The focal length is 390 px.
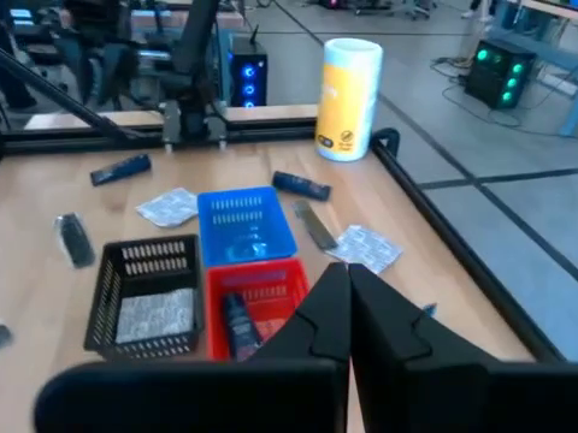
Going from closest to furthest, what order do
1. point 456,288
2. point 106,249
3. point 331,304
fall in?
point 331,304
point 106,249
point 456,288

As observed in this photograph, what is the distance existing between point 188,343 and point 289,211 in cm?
29.7

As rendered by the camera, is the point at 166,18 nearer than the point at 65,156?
No

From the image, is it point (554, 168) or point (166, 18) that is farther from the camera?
point (554, 168)

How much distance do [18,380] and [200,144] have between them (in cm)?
51.4

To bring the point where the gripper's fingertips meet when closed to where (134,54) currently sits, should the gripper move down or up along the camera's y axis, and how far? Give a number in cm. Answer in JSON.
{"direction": "up", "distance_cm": 23.5}

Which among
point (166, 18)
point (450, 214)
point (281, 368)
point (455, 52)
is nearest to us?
point (281, 368)

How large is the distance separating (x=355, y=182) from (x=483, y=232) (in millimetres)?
1506

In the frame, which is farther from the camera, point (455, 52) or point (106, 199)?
point (455, 52)

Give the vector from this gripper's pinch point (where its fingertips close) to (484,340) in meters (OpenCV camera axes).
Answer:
(0.219, 0.132, 0.347)

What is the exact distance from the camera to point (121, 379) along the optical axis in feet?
0.117

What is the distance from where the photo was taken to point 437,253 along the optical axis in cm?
57.7

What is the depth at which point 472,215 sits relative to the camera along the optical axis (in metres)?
2.056

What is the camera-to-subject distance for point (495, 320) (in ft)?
1.571

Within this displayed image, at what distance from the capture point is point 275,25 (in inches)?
192.19

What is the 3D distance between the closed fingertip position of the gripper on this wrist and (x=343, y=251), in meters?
0.468

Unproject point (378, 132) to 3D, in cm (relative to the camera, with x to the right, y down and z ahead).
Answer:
(19.5, -18.1, 83.2)

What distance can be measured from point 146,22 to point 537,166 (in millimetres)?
2503

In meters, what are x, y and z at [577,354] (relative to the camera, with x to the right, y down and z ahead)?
(1.078, 0.515, 1.385)

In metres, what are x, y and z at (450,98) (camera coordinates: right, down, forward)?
(1.493, -1.091, 3.492)

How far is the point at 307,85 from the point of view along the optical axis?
10.780 feet

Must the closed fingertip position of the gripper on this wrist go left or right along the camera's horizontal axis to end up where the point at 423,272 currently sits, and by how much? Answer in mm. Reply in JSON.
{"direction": "right", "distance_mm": 174}

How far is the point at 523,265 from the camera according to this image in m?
1.755

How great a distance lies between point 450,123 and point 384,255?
2.860 m

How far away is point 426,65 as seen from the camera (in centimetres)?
421.1

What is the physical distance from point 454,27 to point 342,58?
5534mm

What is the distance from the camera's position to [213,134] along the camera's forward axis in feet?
2.638
